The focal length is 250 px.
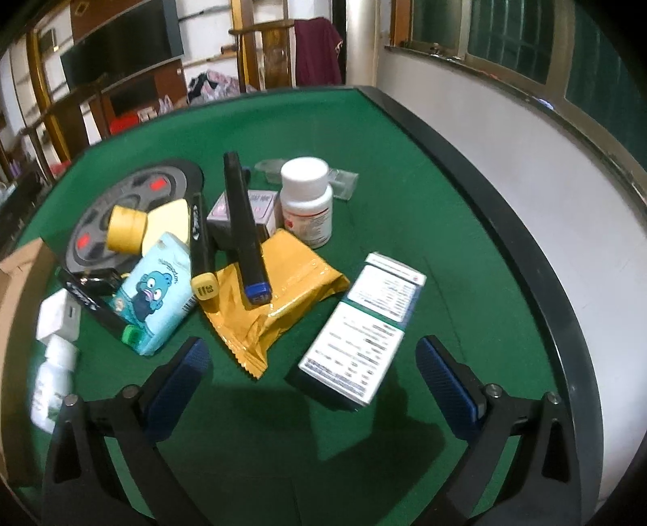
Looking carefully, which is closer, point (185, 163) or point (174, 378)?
point (174, 378)

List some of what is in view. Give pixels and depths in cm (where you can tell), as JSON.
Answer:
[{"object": "yellow tape roll", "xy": [125, 228], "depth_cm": 15.6}, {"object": "white charger", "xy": [58, 316]}, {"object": "white bottle", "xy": [307, 202], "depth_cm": 14.7}, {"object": "blue cartoon pack", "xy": [161, 291], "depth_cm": 13.1}, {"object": "yellow pouch", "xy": [275, 291], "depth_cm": 12.6}]

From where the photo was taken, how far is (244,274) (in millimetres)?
118

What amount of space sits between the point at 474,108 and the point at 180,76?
1.97 metres

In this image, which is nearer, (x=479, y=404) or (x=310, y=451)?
(x=479, y=404)

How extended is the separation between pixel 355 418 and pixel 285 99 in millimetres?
529

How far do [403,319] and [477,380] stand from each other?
1.92 inches

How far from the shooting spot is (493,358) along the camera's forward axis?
0.403 feet

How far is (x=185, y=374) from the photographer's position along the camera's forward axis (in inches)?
3.25

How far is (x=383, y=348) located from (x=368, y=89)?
57.9 cm

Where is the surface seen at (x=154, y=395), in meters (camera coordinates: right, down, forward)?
(-0.051, 0.042, 0.063)

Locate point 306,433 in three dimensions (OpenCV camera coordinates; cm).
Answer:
(-0.2, 8.4, 10.8)

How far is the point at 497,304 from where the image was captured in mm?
146

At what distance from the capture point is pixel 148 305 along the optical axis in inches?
5.03

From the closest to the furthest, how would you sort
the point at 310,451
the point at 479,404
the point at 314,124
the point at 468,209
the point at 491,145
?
the point at 479,404, the point at 310,451, the point at 468,209, the point at 314,124, the point at 491,145

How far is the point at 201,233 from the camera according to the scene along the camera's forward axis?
0.487 ft

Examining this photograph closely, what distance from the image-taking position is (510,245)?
171 millimetres

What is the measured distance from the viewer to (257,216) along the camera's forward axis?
0.16 m
